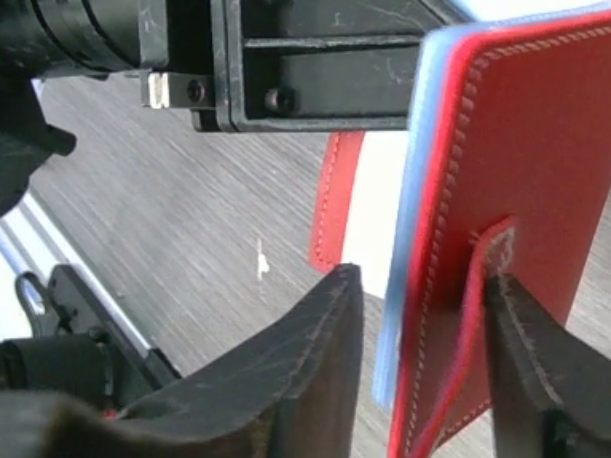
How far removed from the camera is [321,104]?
0.19m

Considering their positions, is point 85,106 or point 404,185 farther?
point 85,106

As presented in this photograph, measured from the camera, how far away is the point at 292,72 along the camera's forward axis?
196 mm

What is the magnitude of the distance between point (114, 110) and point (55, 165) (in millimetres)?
91

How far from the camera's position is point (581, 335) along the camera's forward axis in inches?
10.45

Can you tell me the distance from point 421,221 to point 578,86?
0.159 feet

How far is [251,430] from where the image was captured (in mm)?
63

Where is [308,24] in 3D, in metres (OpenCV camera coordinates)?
(0.001, -0.056, 0.192)

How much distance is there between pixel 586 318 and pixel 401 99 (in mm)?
141

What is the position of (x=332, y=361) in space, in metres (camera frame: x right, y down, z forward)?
(0.004, 0.019, 0.100)

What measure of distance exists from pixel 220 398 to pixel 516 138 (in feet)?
0.27

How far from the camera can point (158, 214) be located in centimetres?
48.8

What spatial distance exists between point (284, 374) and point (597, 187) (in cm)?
11.3

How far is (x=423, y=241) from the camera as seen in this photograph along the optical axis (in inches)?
4.97

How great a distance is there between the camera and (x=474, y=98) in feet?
0.39

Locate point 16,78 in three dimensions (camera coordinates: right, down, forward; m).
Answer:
(-0.103, -0.055, 0.271)

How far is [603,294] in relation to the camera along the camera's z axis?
0.850 ft

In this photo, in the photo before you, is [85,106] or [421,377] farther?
[85,106]

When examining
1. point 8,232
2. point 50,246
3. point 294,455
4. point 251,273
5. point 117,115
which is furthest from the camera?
point 8,232

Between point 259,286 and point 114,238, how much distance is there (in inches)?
6.37

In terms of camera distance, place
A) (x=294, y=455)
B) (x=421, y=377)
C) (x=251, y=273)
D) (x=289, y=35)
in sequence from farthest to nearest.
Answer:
(x=251, y=273), (x=289, y=35), (x=421, y=377), (x=294, y=455)

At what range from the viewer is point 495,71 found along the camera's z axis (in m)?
0.12

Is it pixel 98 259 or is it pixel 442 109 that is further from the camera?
pixel 98 259
